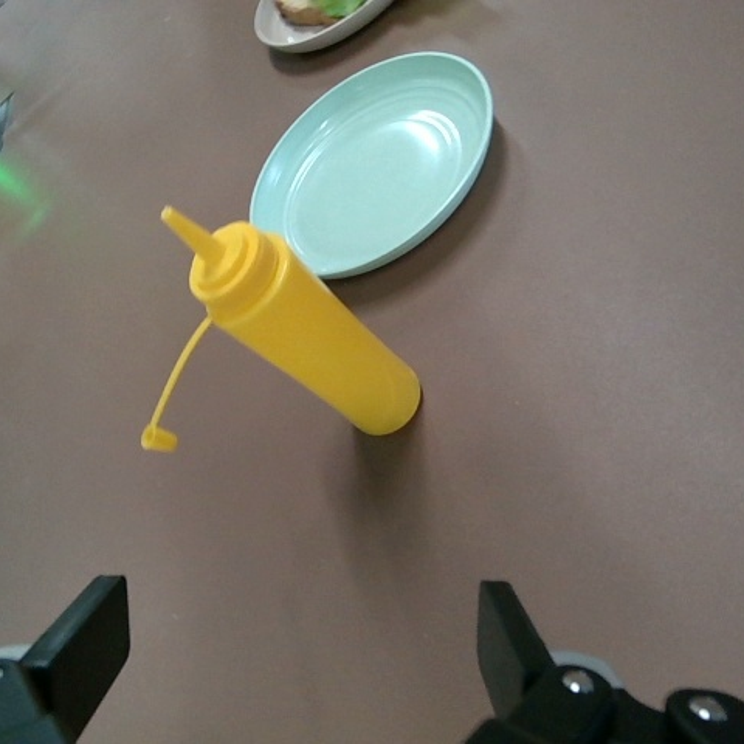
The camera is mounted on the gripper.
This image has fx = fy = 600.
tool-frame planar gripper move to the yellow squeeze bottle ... 2.4 cm left, 8.3 cm up
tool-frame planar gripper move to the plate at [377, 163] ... 3.6 cm right, 18.4 cm up
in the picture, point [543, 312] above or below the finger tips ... above
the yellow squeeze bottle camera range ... 24.2 cm
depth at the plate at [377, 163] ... 44.9 cm
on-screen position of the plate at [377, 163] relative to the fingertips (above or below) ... above
